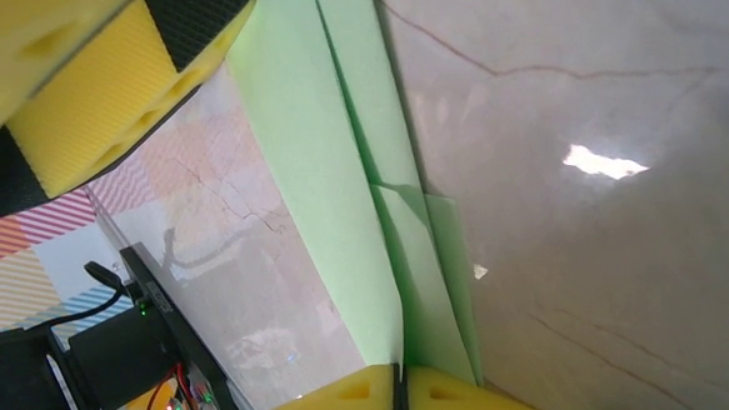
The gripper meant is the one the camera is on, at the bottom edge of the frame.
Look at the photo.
<question>how far are the fingertips from the paper seen at (x=325, y=155)? Tell me briefly.</question>
<answer>The fingertips are 4.7 cm from the paper seen at (x=325, y=155).</answer>
